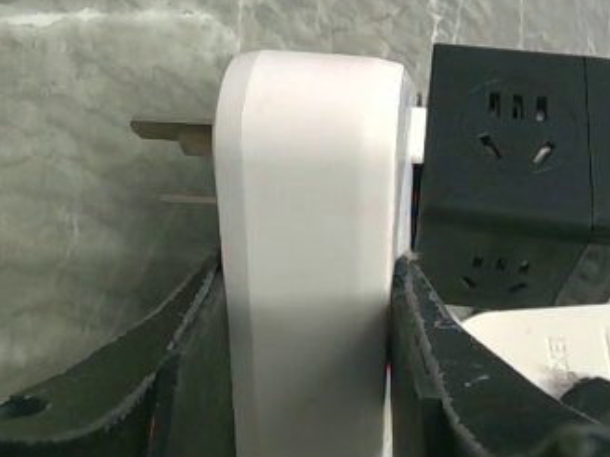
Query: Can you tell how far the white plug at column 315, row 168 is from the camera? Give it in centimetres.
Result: 11.7
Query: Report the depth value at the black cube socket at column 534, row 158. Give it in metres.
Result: 0.184
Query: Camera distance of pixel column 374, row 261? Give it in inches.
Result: 4.9
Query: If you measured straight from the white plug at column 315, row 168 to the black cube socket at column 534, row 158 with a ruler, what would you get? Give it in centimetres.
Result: 8.9
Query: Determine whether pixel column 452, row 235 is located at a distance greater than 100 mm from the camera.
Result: Yes.
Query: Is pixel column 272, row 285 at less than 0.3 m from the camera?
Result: Yes.
